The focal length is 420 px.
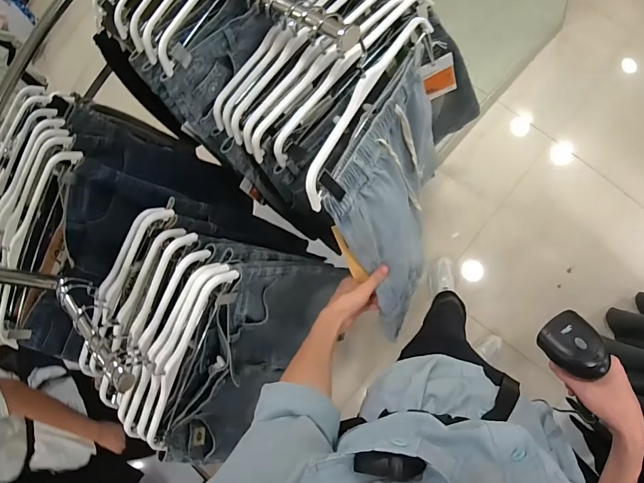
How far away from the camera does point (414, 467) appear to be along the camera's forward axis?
0.963 feet

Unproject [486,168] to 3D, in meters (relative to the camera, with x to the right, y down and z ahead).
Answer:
(0.651, -0.295, 1.572)

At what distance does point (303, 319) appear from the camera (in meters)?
0.94

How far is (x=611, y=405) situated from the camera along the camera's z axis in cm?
35.2

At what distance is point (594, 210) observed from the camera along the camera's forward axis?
137.4 cm

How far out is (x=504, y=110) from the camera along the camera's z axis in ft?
5.17

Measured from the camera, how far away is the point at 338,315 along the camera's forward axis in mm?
668

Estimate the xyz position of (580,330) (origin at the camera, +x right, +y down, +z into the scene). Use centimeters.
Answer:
(28.8, 10.7, 40.4)

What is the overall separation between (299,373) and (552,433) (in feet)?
1.12

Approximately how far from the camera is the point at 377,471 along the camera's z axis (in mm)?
305

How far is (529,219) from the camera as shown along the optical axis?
154.2cm

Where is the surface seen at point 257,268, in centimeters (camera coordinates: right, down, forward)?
(-10.9, 4.4, 68.9)

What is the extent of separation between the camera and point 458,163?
161.2cm
